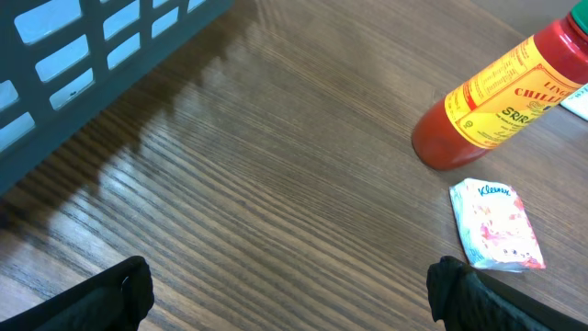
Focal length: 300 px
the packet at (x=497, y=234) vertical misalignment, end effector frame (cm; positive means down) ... +8.1
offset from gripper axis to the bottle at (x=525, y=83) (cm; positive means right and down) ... +15.5, -3.5
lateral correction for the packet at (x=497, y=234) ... right
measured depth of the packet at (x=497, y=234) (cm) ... 23.6
